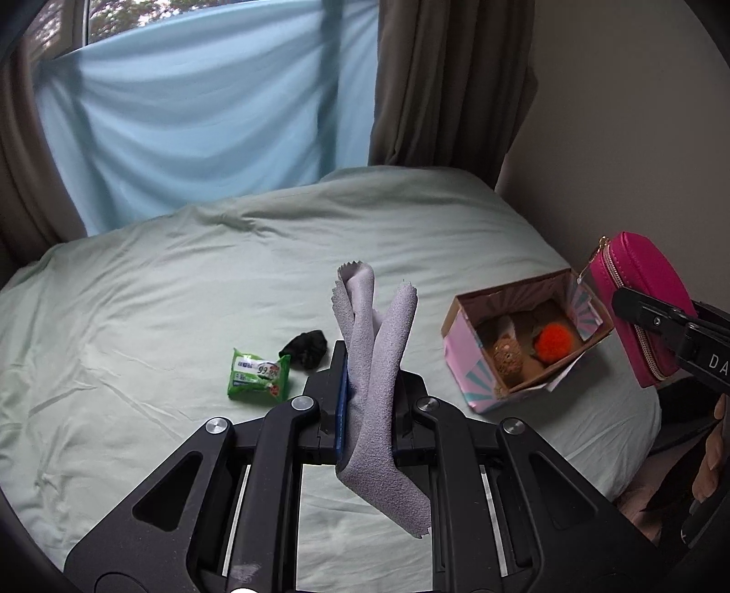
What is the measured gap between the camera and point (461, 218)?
711 mm

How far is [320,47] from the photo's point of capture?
0.654 meters

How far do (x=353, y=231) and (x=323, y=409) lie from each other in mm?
586

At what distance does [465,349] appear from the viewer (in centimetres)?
39.0

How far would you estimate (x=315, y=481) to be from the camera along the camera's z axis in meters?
0.301

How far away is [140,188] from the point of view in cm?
71.1

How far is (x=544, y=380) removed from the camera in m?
0.330

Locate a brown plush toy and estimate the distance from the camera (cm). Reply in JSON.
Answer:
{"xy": [508, 355], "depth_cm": 40.2}

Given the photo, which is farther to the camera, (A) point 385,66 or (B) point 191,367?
(A) point 385,66

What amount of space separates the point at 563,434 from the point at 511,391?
0.196 m

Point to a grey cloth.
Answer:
(379, 365)

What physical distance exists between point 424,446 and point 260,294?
0.490 m

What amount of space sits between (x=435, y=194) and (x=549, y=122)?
50.0 centimetres

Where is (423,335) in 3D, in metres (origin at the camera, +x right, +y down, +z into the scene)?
(0.097, 0.092, 0.478)

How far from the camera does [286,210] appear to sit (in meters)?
0.643

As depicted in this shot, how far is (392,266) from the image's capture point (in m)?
0.581

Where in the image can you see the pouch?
(649,267)

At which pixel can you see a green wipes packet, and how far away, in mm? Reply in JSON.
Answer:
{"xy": [259, 375], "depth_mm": 357}

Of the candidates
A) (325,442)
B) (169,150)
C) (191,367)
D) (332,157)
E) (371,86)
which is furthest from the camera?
(332,157)

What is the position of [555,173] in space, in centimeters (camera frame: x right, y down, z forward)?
(61.5, -35.5, 72.4)

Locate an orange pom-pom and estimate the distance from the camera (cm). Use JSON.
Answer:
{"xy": [553, 343], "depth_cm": 40.8}

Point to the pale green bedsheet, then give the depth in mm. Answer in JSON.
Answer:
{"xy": [183, 297], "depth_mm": 477}

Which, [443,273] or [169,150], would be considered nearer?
[443,273]
